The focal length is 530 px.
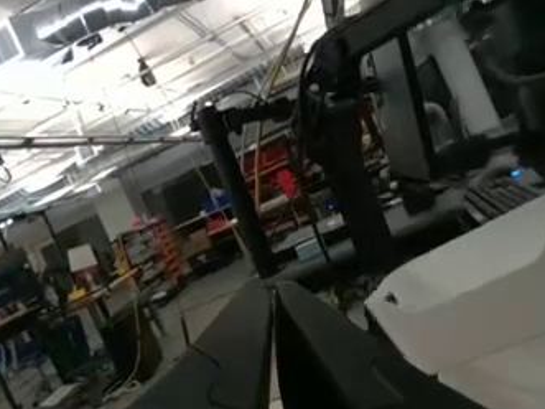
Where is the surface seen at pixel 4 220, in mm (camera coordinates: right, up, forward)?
(-2576, -150, 4878)

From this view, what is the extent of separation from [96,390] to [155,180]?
205.3 cm

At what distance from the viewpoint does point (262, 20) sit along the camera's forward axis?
5.295 m

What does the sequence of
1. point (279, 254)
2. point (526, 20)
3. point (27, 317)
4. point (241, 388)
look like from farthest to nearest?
point (27, 317)
point (279, 254)
point (526, 20)
point (241, 388)

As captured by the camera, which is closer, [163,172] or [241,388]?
[241,388]

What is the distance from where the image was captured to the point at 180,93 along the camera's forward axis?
521.0 cm

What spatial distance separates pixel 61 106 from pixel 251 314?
5.384 meters

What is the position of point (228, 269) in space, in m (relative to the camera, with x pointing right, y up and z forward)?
(-0.472, -0.668, 5.459)

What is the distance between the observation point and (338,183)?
65.2cm

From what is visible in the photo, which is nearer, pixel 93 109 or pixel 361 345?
pixel 361 345

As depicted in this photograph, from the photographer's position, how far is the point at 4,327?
14.619 ft

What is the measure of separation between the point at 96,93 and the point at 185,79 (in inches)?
34.31

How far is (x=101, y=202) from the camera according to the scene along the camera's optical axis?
517.7 cm

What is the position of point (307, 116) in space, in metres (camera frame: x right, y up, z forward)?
(0.038, 0.103, 0.635)

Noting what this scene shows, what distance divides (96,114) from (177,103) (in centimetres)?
79.4

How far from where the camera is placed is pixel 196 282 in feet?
17.637

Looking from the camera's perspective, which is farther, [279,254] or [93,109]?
[93,109]

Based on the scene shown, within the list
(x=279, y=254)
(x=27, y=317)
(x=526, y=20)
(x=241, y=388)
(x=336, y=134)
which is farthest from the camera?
(x=27, y=317)

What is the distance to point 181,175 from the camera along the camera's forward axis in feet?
17.582

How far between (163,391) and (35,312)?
5112 mm

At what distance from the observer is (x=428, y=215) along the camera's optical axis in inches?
44.51

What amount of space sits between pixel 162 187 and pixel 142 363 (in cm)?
174.2

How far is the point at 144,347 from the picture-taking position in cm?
458.6
